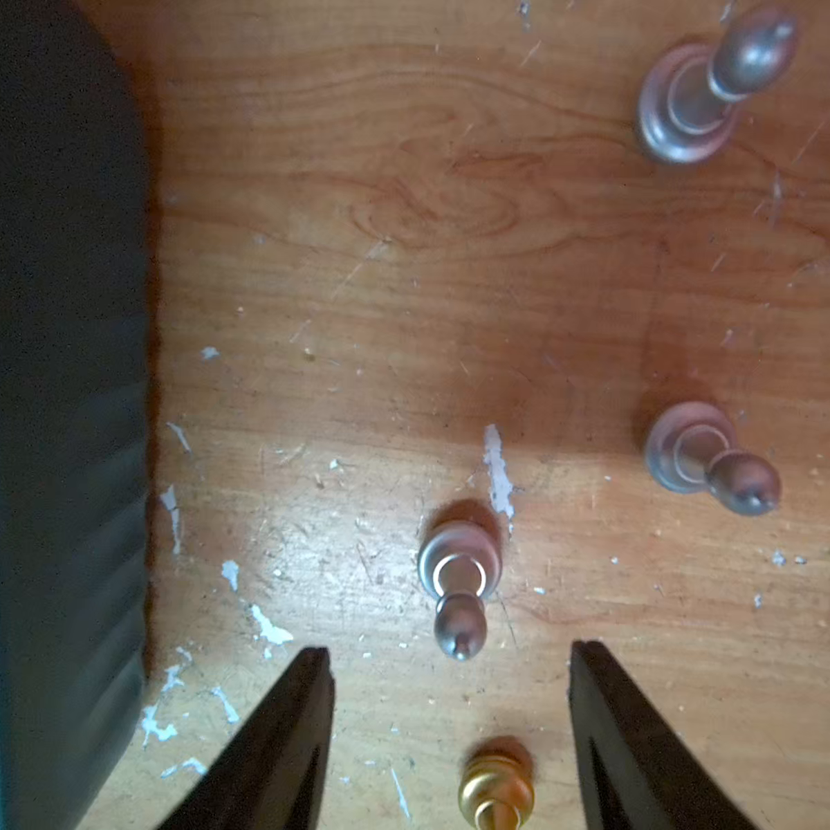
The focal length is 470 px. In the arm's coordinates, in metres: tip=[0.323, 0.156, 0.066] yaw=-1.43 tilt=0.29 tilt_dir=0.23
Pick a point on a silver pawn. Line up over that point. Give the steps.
Silver pawn: pixel (457, 575)
Going straight down, the gripper lands at: (455, 615)
Gap right in the picture: about 0.000 m
Gap up in the picture: about -0.001 m
Picture right, in the arm's axes = (cos(yaw), sin(yaw)) = (cos(-1.43), sin(-1.43)) = (0.140, -0.990)
Picture up, in the arm's axes = (-sin(yaw), cos(yaw)) = (0.990, 0.140)
Move = gap right * picture right + gap up * picture up = 0.000 * (0.140, -0.990) + (-0.001) * (0.990, 0.140) = (-0.001, 0.000) m
Goal = tip + move = (0.323, 0.156) + (-0.001, 0.000) = (0.322, 0.156) m
Length of the move = sqrt((-0.001)^2 + 0.000^2) = 0.001 m
Lined up already (within 0.02 m)? 0.001 < 0.02, so yes
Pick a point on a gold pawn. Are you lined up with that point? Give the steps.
Gold pawn: pixel (494, 791)
Going straight down, the gripper lands at: (455, 615)
Gap right in the picture: about 0.013 m
Gap up in the picture: about -0.080 m
Picture right, in the arm's axes = (cos(yaw), sin(yaw)) = (cos(-1.43), sin(-1.43)) = (0.140, -0.990)
Picture up, in the arm's axes = (-sin(yaw), cos(yaw)) = (0.990, 0.140)
Move = gap right * picture right + gap up * picture up = 0.013 * (0.140, -0.990) + (-0.080) * (0.990, 0.140) = (-0.077, -0.024) m
Goal = tip + move = (0.323, 0.156) + (-0.077, -0.024) = (0.246, 0.132) m
Length of the move = sqrt((-0.077)^2 + (-0.024)^2) = 0.081 m
Lined up (within 0.02 m)? 0.081 >= 0.02, so no
